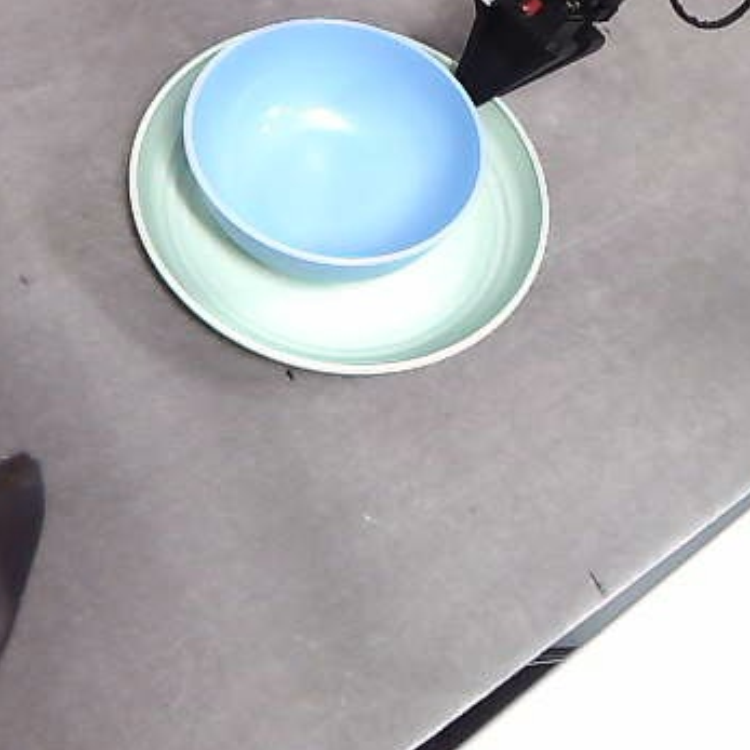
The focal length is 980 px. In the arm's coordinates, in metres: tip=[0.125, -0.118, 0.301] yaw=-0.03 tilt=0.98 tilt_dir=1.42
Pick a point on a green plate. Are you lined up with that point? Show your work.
Green plate: pixel (353, 338)
Going straight down, the gripper lands: below the picture
Offset right in the picture ~ 0.022 m
Offset up in the picture ~ 0.174 m
Picture right, in the arm's axes = (cos(yaw), sin(yaw)) = (cos(-0.03), sin(-0.03)) = (1.000, -0.030)
Picture up, in the arm's axes = (-sin(yaw), cos(yaw)) = (0.030, 1.000)
Move = offset right * picture right + offset up * picture up = 0.022 * (1.000, -0.030) + 0.174 * (0.030, 1.000) = (0.027, 0.173) m
New position = tip + move = (0.125, -0.118) + (0.027, 0.173) = (0.152, 0.055) m
Length of the move = sqrt(0.027**2 + 0.173**2) = 0.175 m
Lined up (within 0.02 m)? 0.175 >= 0.02, so no
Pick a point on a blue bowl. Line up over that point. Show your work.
Blue bowl: pixel (331, 143)
Going straight down, the gripper lands: below the picture
Offset right in the picture ~ 0.007 m
Offset up in the picture ~ 0.282 m
Picture right, in the arm's axes = (cos(yaw), sin(yaw)) = (cos(-0.03), sin(-0.03)) = (1.000, -0.030)
Picture up, in the arm's axes = (-sin(yaw), cos(yaw)) = (0.030, 1.000)
Move = offset right * picture right + offset up * picture up = 0.007 * (1.000, -0.030) + 0.282 * (0.030, 1.000) = (0.015, 0.282) m
New position = tip + move = (0.125, -0.118) + (0.015, 0.282) = (0.140, 0.164) m
Length of the move = sqrt(0.015**2 + 0.282**2) = 0.282 m
Lined up to begin with (within 0.02 m)? 0.282 >= 0.02, so no
